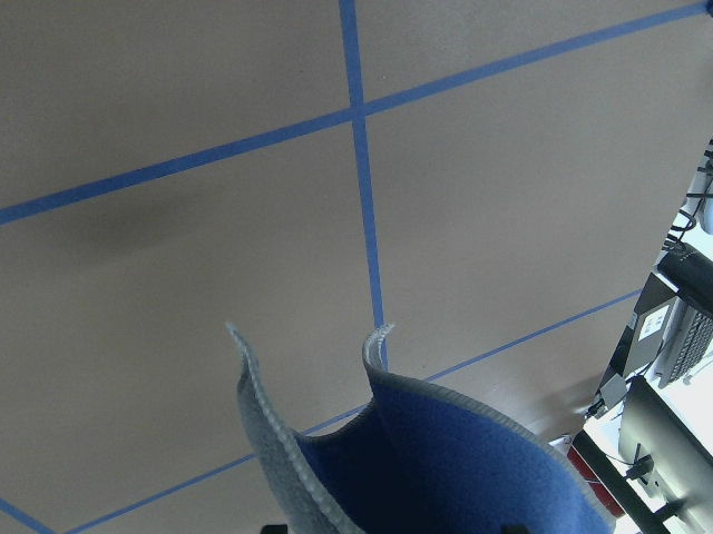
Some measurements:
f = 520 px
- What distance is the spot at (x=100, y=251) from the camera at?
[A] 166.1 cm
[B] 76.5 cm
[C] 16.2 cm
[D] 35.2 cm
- [D]
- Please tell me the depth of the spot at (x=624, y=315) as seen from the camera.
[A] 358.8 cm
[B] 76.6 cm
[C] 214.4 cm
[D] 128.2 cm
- [B]
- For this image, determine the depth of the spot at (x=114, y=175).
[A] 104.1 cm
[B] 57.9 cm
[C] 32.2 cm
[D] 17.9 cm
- [C]
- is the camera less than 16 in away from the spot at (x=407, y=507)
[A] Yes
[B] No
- [A]
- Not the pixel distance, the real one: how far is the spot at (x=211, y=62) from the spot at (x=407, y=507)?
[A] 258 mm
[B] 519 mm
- [A]
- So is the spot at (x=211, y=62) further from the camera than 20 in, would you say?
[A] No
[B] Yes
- [A]
